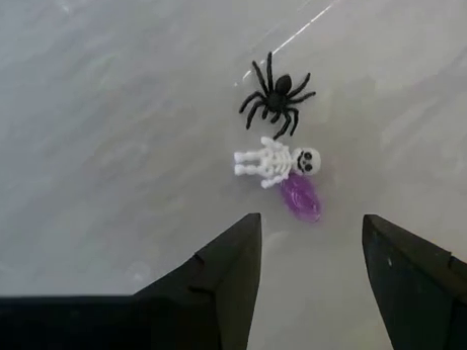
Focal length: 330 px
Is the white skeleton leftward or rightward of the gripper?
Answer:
left
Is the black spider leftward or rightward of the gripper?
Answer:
left
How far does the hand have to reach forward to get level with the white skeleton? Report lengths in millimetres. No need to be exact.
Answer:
28
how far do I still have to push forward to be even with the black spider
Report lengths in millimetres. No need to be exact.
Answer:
40
